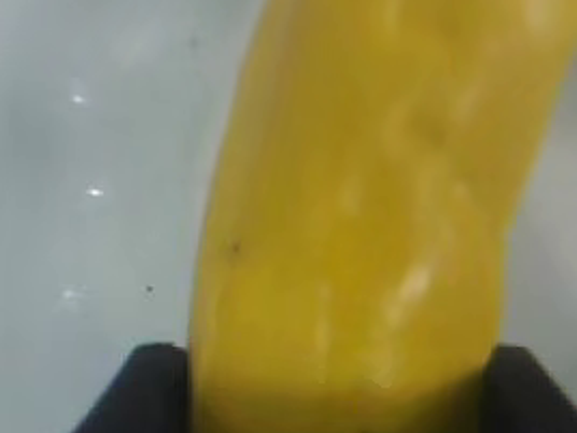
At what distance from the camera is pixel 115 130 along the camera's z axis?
209mm

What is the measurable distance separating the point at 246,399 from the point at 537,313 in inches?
4.68

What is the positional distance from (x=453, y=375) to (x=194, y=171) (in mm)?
115

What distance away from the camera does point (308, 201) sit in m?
0.10

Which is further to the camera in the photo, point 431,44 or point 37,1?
point 37,1

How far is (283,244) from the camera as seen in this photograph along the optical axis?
101 mm

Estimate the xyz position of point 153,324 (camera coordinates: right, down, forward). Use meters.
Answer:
(-0.026, 0.021, 0.210)

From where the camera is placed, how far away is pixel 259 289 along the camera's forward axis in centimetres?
10.2

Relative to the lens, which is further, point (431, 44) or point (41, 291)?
point (41, 291)

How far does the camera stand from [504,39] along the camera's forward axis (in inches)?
3.98

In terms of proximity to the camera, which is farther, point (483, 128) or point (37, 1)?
point (37, 1)

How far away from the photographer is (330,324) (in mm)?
99

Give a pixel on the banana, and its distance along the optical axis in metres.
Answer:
[451, 74], 0.100 metres

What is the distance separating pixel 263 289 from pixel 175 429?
1.8cm

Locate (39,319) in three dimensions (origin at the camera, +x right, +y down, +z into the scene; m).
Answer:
(-0.048, 0.020, 0.207)

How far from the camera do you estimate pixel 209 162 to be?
209mm

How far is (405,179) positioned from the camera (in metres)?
0.10
